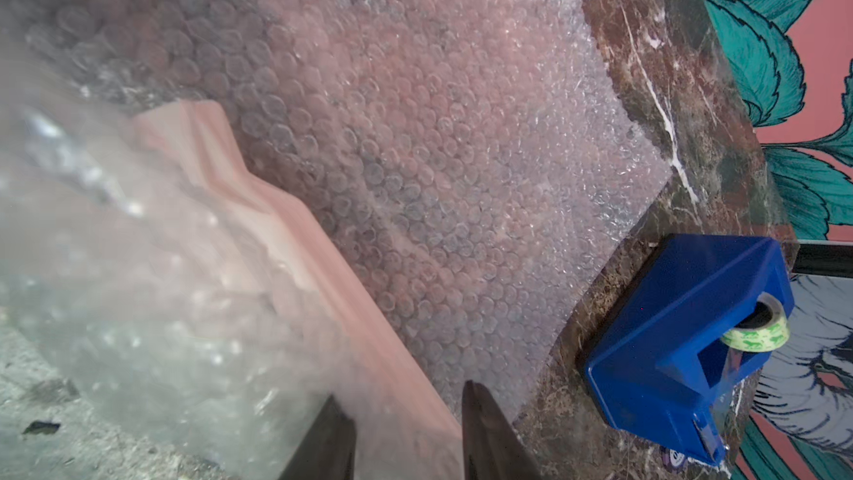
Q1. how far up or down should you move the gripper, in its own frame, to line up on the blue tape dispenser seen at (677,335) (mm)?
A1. down by 68 mm

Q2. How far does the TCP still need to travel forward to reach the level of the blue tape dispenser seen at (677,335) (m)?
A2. 0.093 m

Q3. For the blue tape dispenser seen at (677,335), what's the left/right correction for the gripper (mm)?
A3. right by 172 mm

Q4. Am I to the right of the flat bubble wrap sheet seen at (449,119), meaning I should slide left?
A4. nope

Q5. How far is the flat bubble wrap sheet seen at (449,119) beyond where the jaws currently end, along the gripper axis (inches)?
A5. 4.6 in

